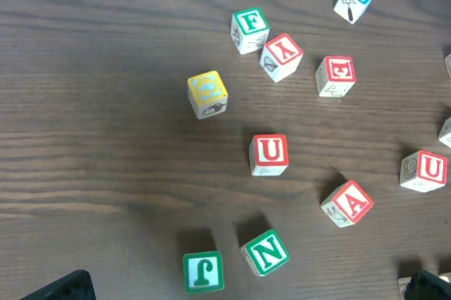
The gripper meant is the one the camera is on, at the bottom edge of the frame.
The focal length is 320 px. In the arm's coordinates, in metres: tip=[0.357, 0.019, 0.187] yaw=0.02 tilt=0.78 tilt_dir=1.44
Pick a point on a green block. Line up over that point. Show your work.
Green block: pixel (202, 263)
Going straight down, the gripper lands at: (214, 284)
Error right in the picture ≈ -0.011 m
Error up in the picture ≈ 0.016 m
Picture right, in the arm's axes = (cos(yaw), sin(yaw)) = (cos(0.02), sin(0.02)) = (1.000, 0.020)
Picture up, in the arm's axes = (-sin(yaw), cos(yaw)) = (-0.020, 1.000)
Move = error right × picture right + error up × picture up = -0.011 × (1.000, 0.020) + 0.016 × (-0.020, 1.000) = (-0.011, 0.016) m
New position = tip + move = (0.357, 0.019) + (-0.011, 0.016) = (0.346, 0.035) m
Length of the move = √((-0.011)² + 0.016²) = 0.019 m
Already lined up (within 0.02 m)? 0.019 < 0.02, so yes
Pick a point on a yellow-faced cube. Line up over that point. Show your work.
Yellow-faced cube: pixel (207, 88)
Going straight down, the gripper lands at: (214, 284)
Error right in the picture ≈ -0.015 m
Error up in the picture ≈ 0.172 m
Picture right, in the arm's axes = (cos(yaw), sin(yaw)) = (cos(0.02), sin(0.02)) = (1.000, 0.020)
Picture up, in the arm's axes = (-sin(yaw), cos(yaw)) = (-0.020, 1.000)
Move = error right × picture right + error up × picture up = -0.015 × (1.000, 0.020) + 0.172 × (-0.020, 1.000) = (-0.018, 0.172) m
New position = tip + move = (0.357, 0.019) + (-0.018, 0.172) = (0.339, 0.191) m
Length of the move = √((-0.018)² + 0.172²) = 0.173 m
Already lined up (within 0.02 m)? 0.173 ≥ 0.02, so no
